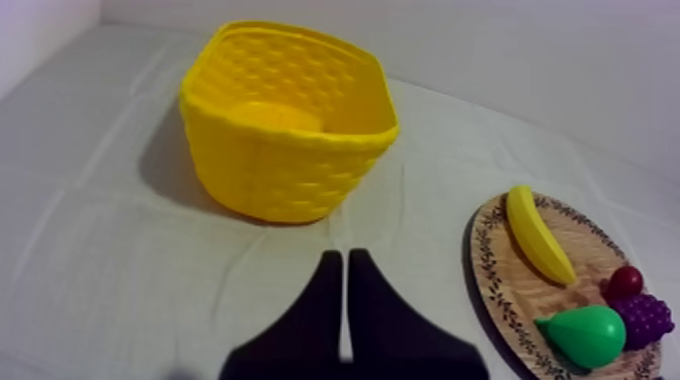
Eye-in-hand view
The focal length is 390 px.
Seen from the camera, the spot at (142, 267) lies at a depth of 30 centimetres.
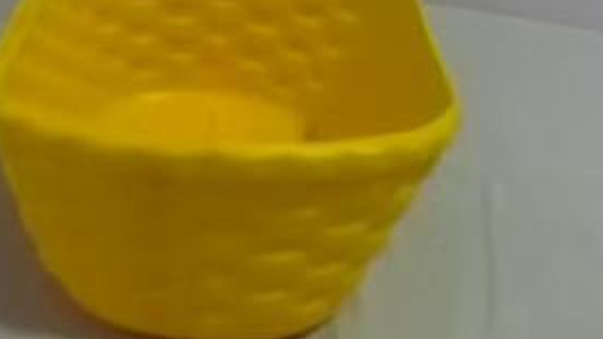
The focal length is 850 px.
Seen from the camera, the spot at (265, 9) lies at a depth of 50 centimetres.
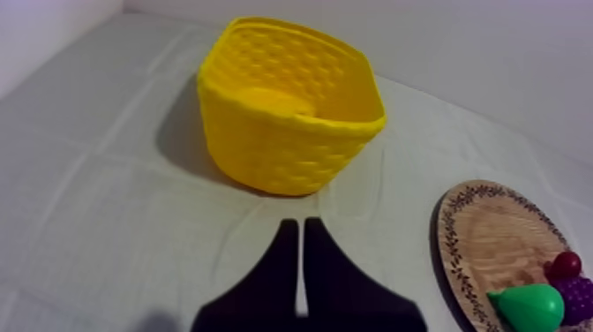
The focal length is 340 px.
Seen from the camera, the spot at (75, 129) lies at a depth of 37 centimetres.
